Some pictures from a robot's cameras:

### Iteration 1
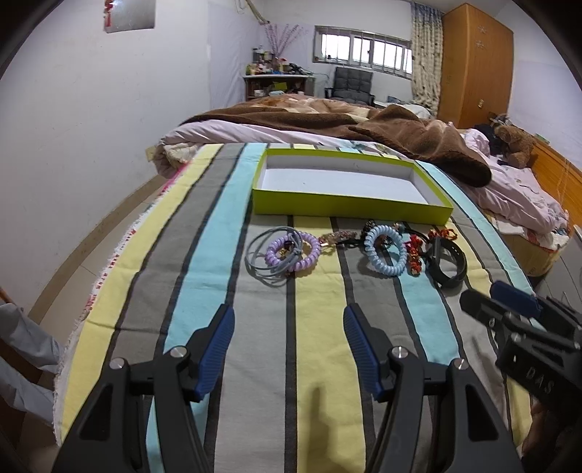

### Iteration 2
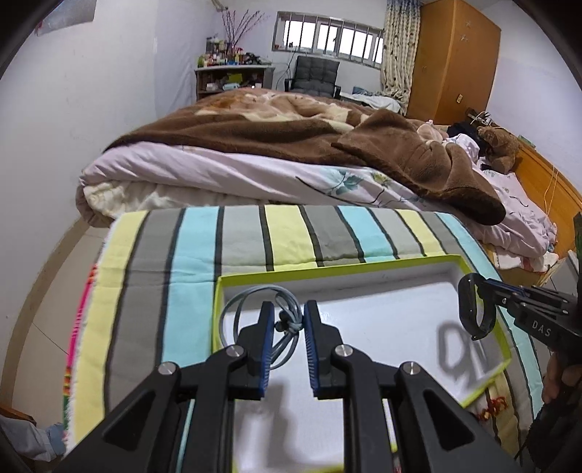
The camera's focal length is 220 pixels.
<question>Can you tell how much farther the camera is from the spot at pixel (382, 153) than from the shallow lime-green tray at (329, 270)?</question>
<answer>With the shallow lime-green tray at (329, 270) set to zero depth, the spot at pixel (382, 153) sits at 12.9 inches.</answer>
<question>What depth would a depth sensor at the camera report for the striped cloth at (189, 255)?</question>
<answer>The distance from the camera to the striped cloth at (189, 255) is 8.5 inches.</answer>
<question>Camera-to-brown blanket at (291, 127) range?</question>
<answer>From the lens, the brown blanket at (291, 127) is about 22.7 inches away.</answer>
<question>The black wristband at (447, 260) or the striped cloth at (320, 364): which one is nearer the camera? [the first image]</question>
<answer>Comparing how far the black wristband at (447, 260) and the striped cloth at (320, 364) are from the camera, the nearer is the striped cloth.</answer>
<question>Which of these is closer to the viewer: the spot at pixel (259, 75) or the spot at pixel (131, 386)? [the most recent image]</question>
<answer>Between the spot at pixel (259, 75) and the spot at pixel (131, 386), the one that comes first in depth is the spot at pixel (131, 386).</answer>
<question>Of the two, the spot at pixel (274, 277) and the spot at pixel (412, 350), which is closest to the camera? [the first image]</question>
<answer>Of the spot at pixel (412, 350) and the spot at pixel (274, 277), the one nearer the lens is the spot at pixel (412, 350).</answer>
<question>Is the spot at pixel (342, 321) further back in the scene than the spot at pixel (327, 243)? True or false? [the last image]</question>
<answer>False.</answer>
